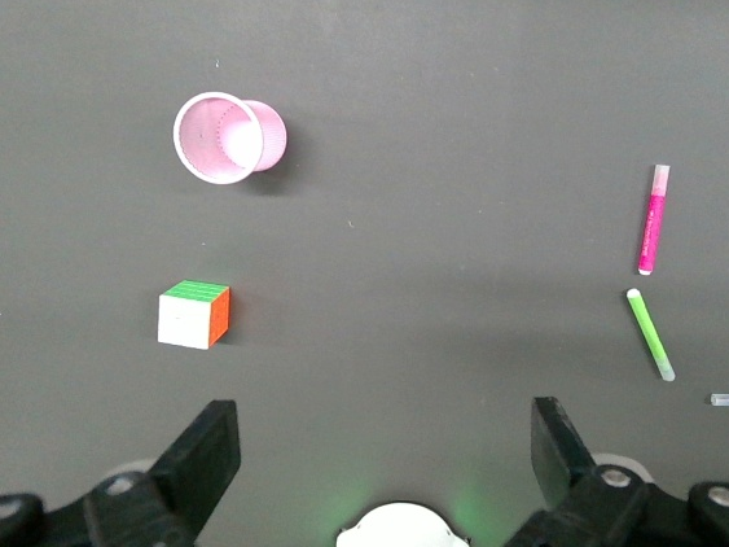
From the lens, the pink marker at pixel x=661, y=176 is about 584 mm away.
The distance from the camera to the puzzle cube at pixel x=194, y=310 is 583 mm.
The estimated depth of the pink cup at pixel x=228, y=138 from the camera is 584 mm.
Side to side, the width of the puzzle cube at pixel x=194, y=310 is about 77 mm.
